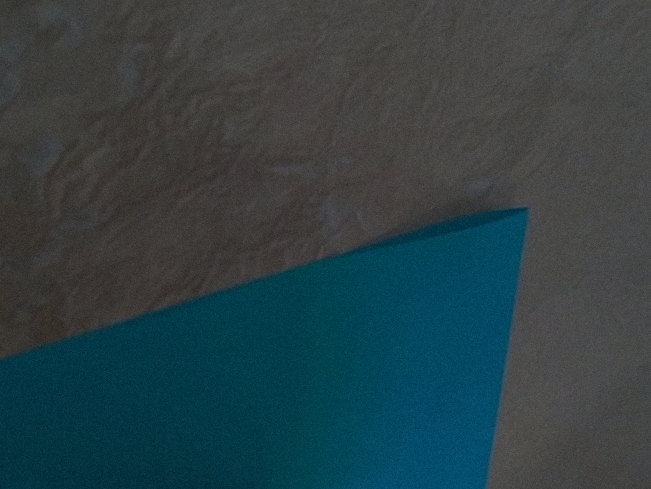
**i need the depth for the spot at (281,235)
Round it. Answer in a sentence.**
Seen from the camera, the spot at (281,235) lies at a depth of 0.08 m.

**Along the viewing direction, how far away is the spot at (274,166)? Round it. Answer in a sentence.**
In this image, the depth of the spot at (274,166) is roughly 0.07 m.

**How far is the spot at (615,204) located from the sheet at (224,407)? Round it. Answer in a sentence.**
The actual distance between the spot at (615,204) and the sheet at (224,407) is close to 0.08 m.

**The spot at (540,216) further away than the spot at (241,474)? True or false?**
True

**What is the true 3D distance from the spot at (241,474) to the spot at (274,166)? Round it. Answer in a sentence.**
In the real scene, the spot at (241,474) and the spot at (274,166) are separated by 0.04 m, point to point.

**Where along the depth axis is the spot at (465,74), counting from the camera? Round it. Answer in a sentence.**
The distance between the camera and the spot at (465,74) comes out to 0.09 m.

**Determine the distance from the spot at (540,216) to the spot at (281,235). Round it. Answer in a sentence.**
The actual distance between the spot at (540,216) and the spot at (281,235) is close to 0.05 m.

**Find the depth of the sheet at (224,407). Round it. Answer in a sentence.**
The depth of the sheet at (224,407) is 0.08 m.

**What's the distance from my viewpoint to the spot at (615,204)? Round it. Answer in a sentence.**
The spot at (615,204) has a depth from the camera of 0.13 m.

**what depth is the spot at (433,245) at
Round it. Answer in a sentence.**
The z-distance from the camera to the spot at (433,245) is 0.09 m.

